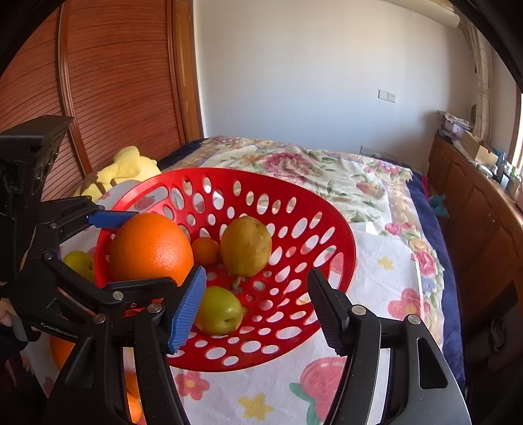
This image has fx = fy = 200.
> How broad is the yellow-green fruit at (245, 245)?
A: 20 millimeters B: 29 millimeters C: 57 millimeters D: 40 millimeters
C
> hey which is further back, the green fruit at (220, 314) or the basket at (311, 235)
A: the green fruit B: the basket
B
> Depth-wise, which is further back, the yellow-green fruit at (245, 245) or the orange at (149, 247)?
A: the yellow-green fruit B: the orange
A
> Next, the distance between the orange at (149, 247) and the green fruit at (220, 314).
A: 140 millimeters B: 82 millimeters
B
